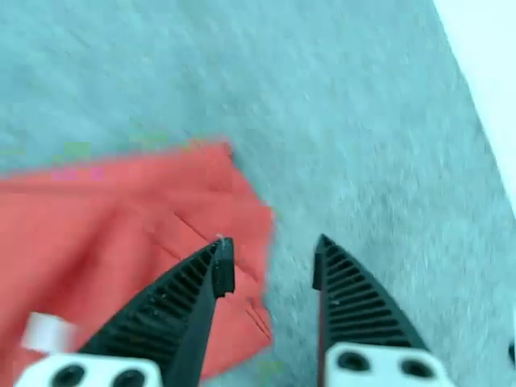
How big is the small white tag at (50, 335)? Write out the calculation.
Real size ≈ 2.5 cm
Opposite edges: (25, 328), (72, 341)
Apparent size = √((72 − 25)² + (341 − 328)²) = 49 px
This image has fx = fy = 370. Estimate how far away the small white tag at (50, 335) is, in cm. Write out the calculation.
Depth = focal length × real size ÷ apparent size = 370 × 2.5 ÷ 49 = 18.9 cm
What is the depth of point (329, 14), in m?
0.365
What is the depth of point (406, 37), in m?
0.404
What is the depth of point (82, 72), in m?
0.248
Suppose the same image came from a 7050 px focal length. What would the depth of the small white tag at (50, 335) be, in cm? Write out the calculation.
Depth = focal length × real size ÷ apparent size = 7050 × 2.5 ÷ 49 = 359.7 cm
